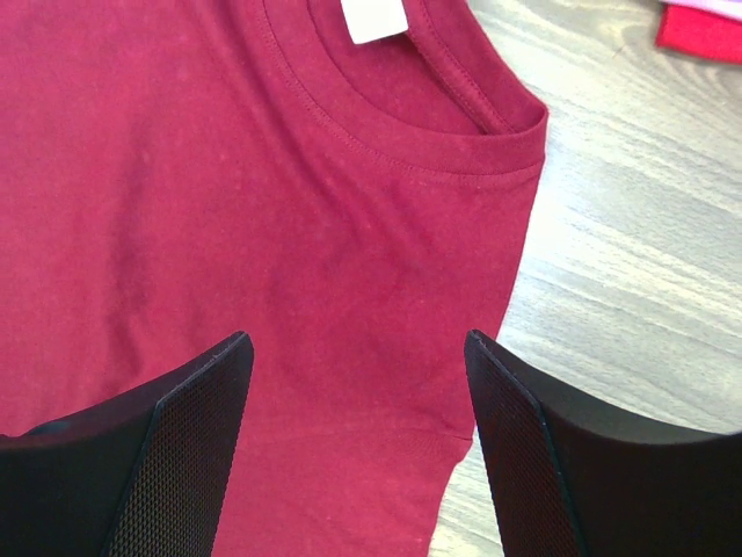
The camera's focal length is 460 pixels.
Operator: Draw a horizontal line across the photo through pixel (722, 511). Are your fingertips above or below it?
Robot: above
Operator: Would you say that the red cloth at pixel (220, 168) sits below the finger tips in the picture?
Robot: no
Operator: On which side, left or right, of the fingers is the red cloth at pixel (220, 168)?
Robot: left
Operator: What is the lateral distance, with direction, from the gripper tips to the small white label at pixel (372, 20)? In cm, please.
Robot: right by 0.6
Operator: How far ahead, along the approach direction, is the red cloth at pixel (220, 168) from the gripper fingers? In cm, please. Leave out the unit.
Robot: 11.2
